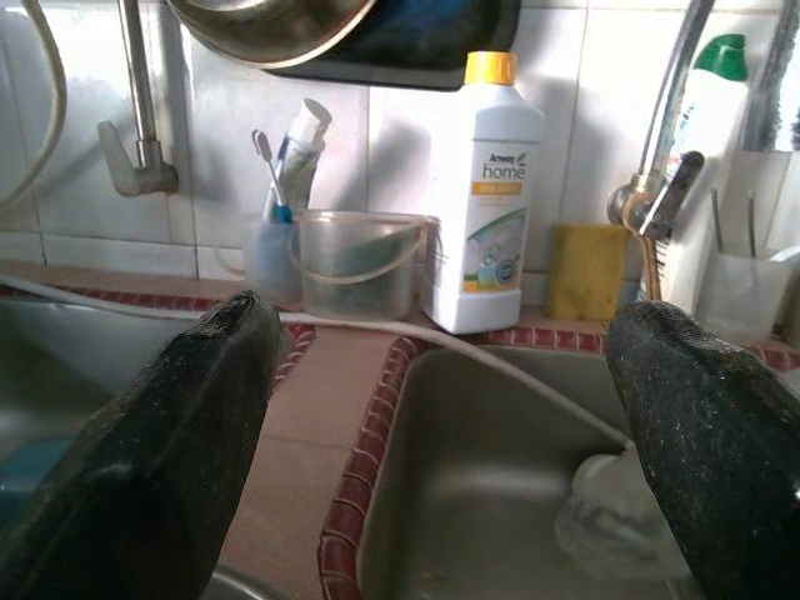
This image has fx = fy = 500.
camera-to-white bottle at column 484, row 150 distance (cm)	38.3
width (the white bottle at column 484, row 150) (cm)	8.3
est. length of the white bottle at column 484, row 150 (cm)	22.4
